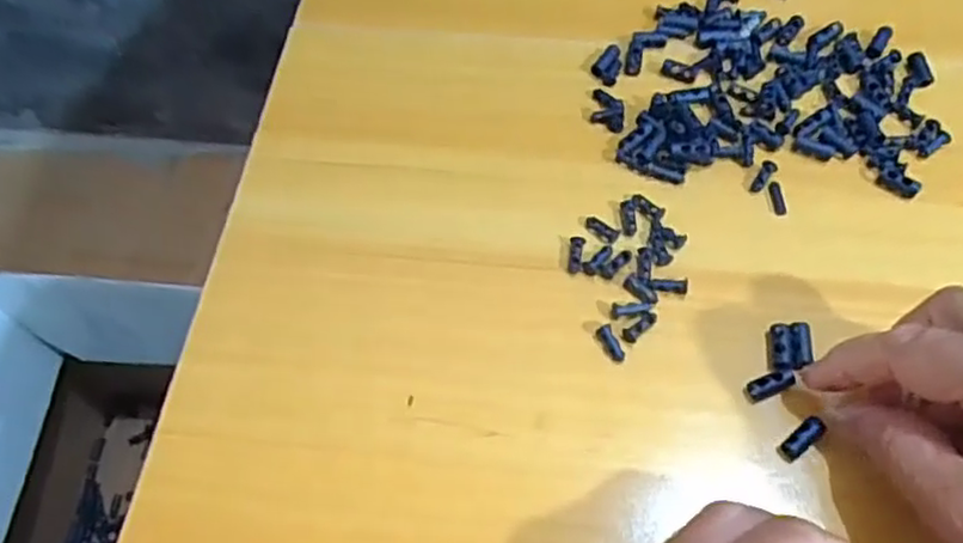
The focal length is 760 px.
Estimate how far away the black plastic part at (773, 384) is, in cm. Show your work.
Opposite edges: (746, 395), (795, 371)
True size ≈ 2.2 cm
Size in the image = √((795 − 746)² + (395 − 371)²) = 55 px
Distance from the camera = focal length × true size ÷ size in the image = 760 × 2.2 ÷ 55 = 30.4 cm
